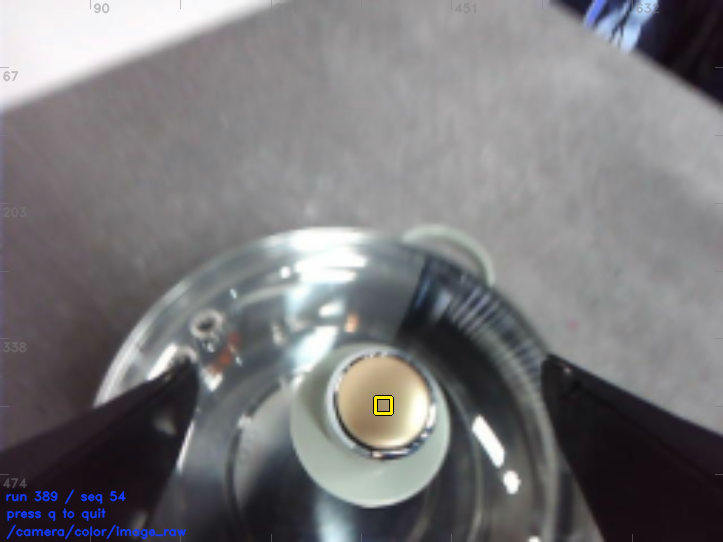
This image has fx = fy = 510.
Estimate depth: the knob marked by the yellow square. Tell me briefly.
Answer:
About 0.210 meters from the camera.
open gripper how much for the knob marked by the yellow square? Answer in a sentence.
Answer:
I'd estimate 0.071 meters.
